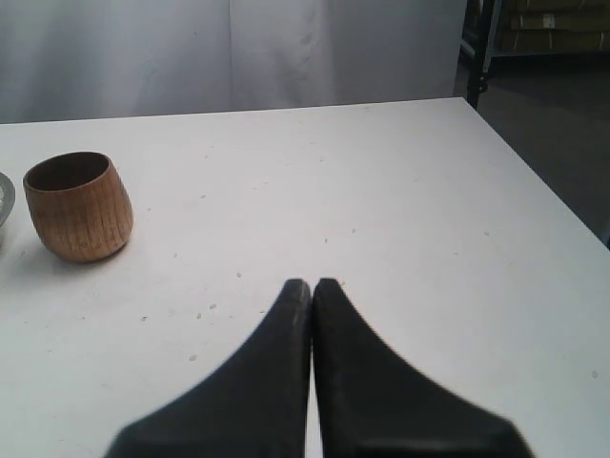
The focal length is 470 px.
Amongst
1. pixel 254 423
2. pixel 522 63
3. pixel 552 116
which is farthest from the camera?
pixel 522 63

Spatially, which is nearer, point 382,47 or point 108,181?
point 108,181

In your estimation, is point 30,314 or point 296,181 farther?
point 296,181

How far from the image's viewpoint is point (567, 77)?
9.771 ft

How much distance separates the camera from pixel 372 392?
67 mm

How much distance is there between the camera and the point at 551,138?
7.527ft

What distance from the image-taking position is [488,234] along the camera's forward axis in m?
0.43

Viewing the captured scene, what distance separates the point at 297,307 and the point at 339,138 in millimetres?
514

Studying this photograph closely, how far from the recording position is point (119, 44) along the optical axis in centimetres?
80.6

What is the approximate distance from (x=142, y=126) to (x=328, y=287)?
1.963ft

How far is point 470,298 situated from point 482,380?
0.07m

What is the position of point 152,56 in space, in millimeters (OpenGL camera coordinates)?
(-262, 264, -814)

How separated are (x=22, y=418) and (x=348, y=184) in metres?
0.35

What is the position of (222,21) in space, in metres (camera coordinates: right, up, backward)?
(-0.137, 0.316, -0.792)

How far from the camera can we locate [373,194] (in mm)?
493

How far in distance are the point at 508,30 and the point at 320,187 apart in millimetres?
2995

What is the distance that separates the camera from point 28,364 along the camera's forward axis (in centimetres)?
32.3

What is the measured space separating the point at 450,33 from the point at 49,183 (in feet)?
2.37

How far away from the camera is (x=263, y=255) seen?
41.3 centimetres

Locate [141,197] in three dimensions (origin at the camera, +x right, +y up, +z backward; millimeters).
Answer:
(-171, 13, -497)

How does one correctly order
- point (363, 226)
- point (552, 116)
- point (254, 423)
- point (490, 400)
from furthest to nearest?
point (552, 116) → point (363, 226) → point (490, 400) → point (254, 423)

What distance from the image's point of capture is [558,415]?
28.3 cm

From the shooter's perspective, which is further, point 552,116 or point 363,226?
point 552,116
